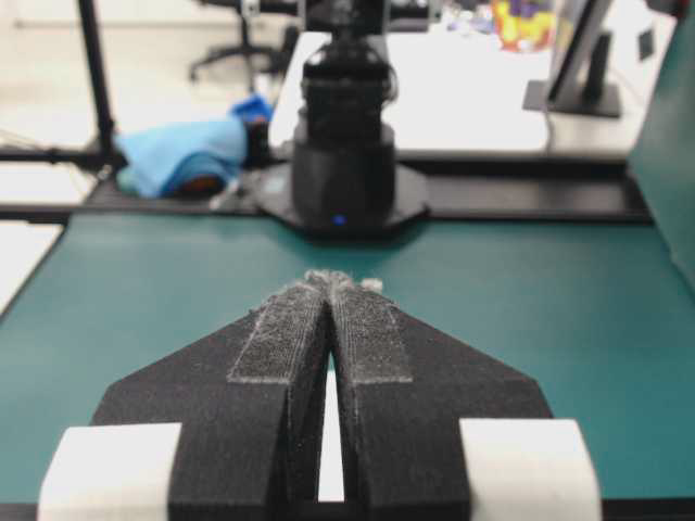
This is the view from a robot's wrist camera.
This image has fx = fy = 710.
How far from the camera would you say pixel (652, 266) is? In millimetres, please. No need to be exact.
Approx. 746 millimeters.
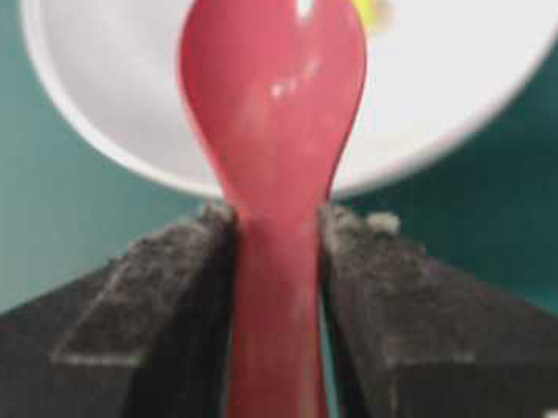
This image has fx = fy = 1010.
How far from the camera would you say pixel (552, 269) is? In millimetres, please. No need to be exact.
Approx. 294 millimeters.
